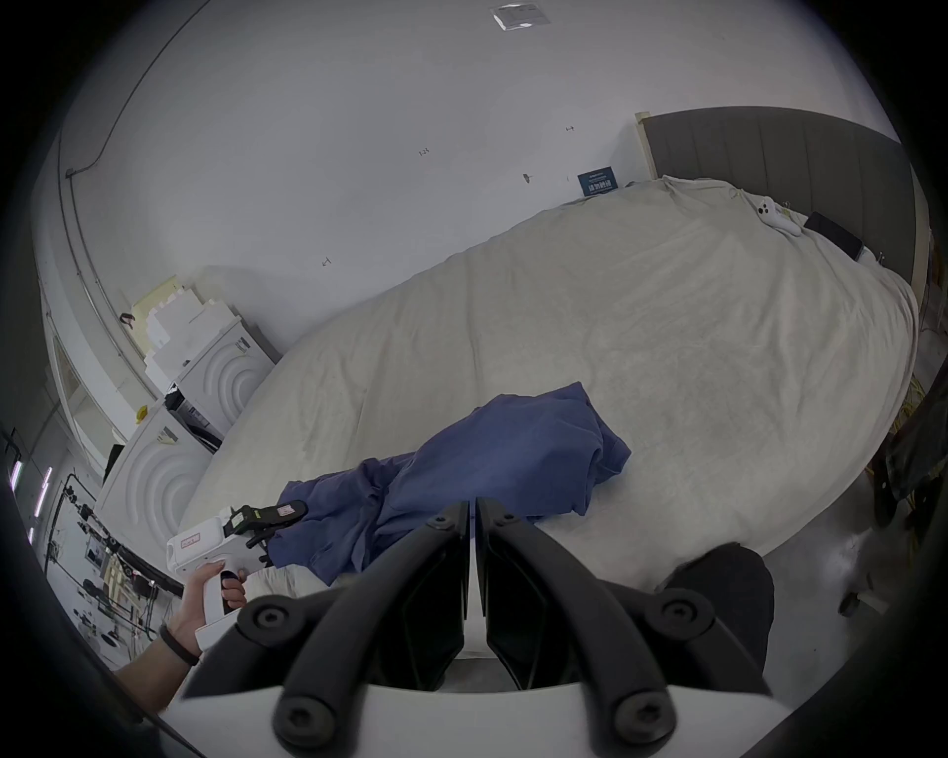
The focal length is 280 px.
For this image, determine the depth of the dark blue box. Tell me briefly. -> Estimated at 96.4 cm.
